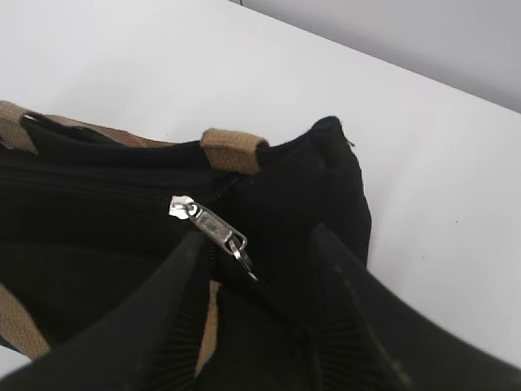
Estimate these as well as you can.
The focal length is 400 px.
How much up or down, in tool terms, separates the jaws' aim from the zipper at pixel [123, 196]? In centimetres, please.

0.5 cm up

distance left right from fingers to the zipper at pixel [123, 196]?
[A] 5.1 cm right
[B] 5.1 cm left

B

if the hand moves 1.5 cm straight ahead, does it still fall short of the zipper at pixel [123, 196]
[A] No
[B] Yes

B

